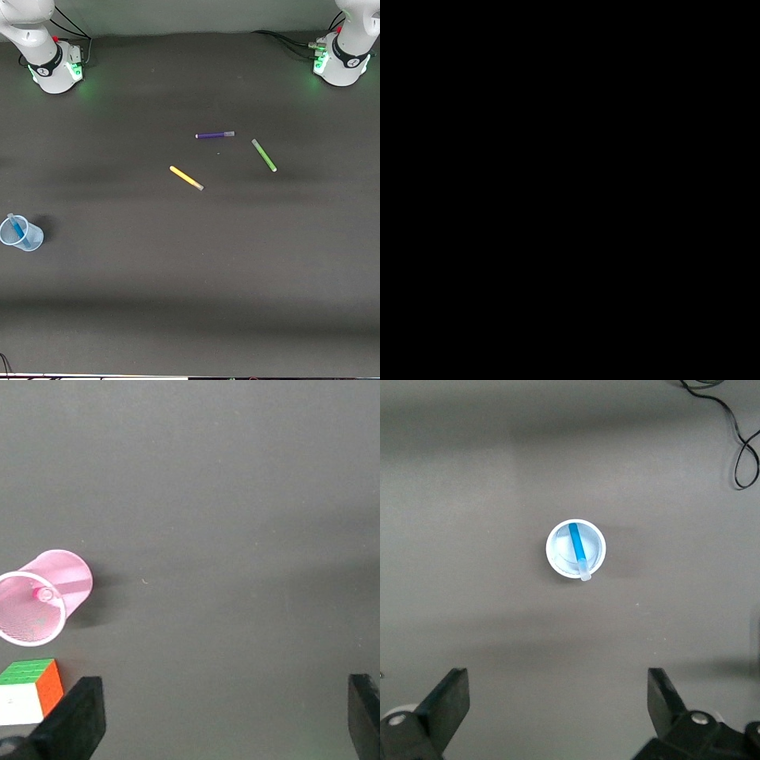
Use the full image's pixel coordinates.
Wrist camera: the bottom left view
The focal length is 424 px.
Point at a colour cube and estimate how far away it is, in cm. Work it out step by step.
Position in the image: (27, 690)
Endpoints: (22, 662), (30, 723)
Apparent span = sqrt((30 - 22)**2 + (723 - 662)**2) = 62 px
Physical span ~ 8.3 cm
Distance = focal length * physical span / apparent span = 424 * 8.3 / 62 = 56.8 cm
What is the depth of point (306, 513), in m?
0.534
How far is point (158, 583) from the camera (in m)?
0.560
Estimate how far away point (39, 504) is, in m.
0.531
